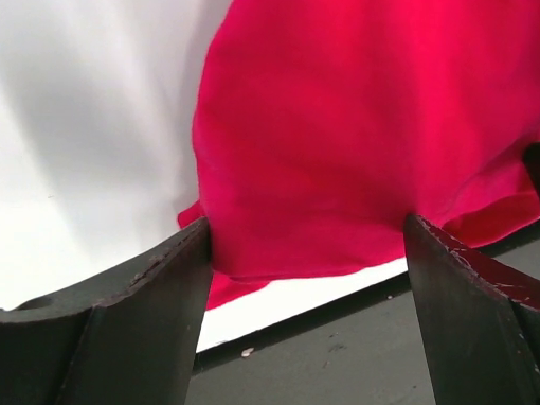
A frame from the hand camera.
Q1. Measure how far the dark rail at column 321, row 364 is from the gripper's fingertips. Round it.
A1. 4 in from the fingertips.

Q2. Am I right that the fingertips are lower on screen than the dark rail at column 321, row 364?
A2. No.

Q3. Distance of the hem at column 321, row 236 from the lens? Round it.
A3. Approximately 6 in.

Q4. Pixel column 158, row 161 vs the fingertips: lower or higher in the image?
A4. In the image, pixel column 158, row 161 appears higher than the fingertips.

